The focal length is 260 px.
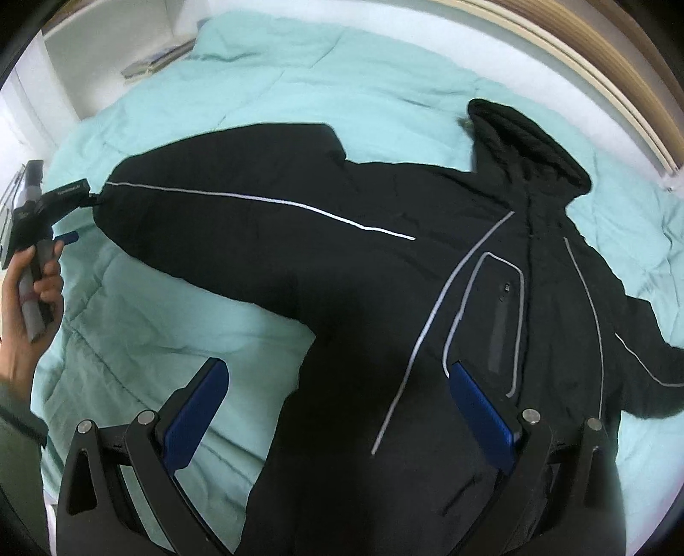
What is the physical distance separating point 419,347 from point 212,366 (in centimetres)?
19.8

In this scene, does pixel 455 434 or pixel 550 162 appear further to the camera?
pixel 550 162

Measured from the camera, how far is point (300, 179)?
10.26 inches

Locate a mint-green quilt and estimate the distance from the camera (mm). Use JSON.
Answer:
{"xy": [150, 325], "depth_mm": 253}

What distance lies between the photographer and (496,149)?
354 mm

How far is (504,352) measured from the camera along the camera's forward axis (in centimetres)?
26.4

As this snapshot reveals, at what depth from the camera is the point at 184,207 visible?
0.262 metres

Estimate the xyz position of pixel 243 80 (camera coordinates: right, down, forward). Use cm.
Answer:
(-21.4, -44.7, 41.7)

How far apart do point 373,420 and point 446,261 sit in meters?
0.189

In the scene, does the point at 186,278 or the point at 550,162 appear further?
the point at 550,162

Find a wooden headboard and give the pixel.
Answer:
[599, 56]

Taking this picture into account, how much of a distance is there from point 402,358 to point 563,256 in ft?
1.081

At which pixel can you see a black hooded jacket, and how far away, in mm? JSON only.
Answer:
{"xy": [385, 265], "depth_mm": 261}

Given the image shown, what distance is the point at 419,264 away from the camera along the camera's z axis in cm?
27.5

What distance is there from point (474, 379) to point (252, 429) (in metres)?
0.215

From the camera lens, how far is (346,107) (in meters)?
0.382

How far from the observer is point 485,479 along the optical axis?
20.0 centimetres

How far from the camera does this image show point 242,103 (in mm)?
384

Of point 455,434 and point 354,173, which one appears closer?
point 455,434

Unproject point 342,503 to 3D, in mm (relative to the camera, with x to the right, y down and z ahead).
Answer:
(0, 196, 176)
